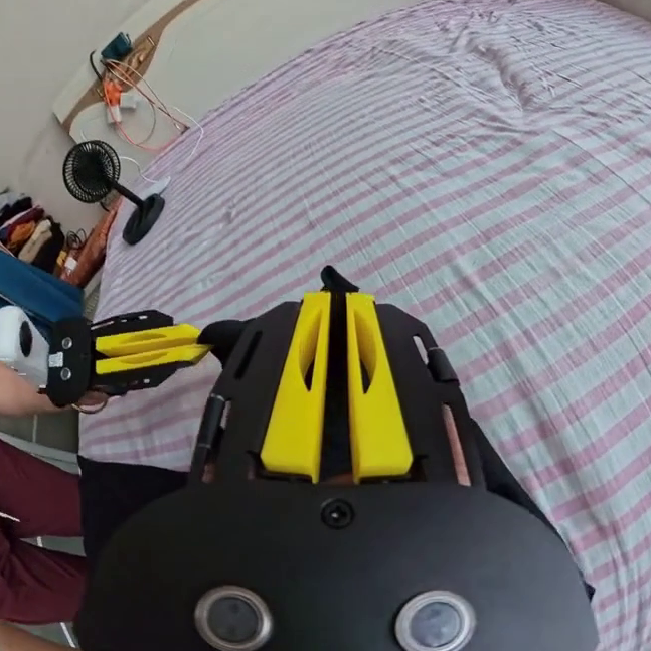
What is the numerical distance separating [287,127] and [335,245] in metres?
0.429

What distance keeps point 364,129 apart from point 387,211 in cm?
23.2

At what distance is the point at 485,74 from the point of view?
0.349m

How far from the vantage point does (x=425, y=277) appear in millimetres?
291

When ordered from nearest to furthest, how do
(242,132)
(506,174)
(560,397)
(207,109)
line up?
1. (560,397)
2. (506,174)
3. (242,132)
4. (207,109)

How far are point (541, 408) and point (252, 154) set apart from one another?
0.727 metres

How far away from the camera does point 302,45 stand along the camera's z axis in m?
0.755

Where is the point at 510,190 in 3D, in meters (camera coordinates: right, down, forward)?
(0.227, -0.161, 0.272)

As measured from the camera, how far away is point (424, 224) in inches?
12.35

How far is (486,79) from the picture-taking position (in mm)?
345

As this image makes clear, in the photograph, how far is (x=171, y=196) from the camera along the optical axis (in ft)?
2.426

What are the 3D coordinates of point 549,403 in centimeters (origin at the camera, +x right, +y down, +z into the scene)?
(19.4, 7.4, 19.4)

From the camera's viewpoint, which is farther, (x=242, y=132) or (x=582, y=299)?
(x=242, y=132)

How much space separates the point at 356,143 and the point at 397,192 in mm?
170

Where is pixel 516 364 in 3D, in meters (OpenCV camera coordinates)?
(0.172, 0.039, 0.219)

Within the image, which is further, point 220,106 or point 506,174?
point 220,106

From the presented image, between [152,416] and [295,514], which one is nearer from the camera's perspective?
[295,514]

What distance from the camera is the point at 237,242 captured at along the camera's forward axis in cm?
47.8

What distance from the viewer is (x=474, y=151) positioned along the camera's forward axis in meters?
0.314

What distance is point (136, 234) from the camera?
0.725m

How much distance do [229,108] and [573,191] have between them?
1.114 m

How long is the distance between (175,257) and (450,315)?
22.93 inches

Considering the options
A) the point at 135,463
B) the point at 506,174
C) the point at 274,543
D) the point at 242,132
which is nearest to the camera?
the point at 274,543
